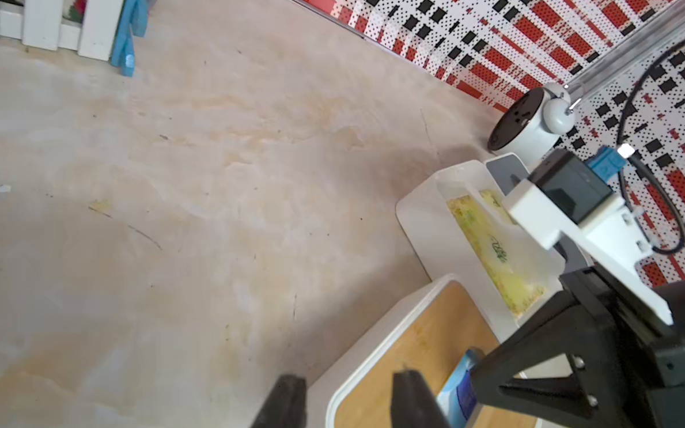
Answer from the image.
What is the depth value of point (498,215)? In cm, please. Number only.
42.3
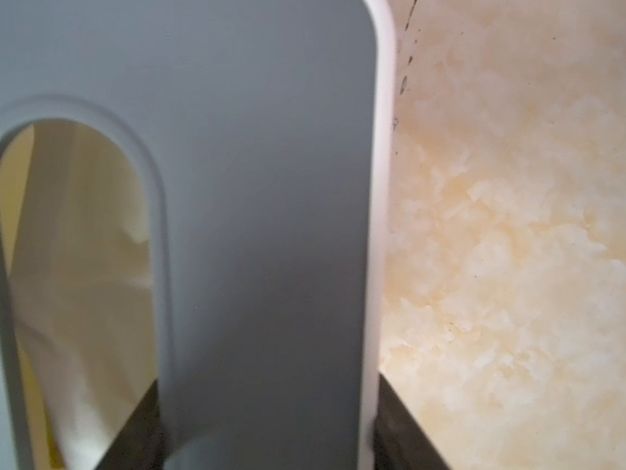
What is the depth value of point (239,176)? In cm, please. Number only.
6.7
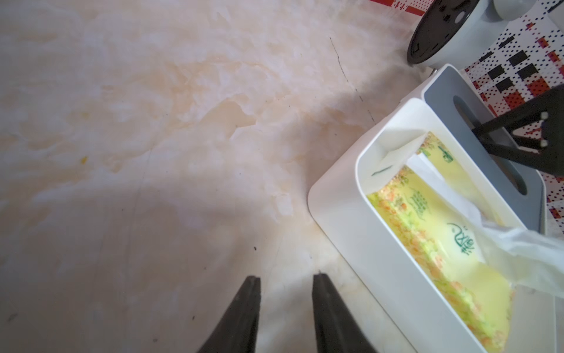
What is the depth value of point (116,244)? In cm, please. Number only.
10.7
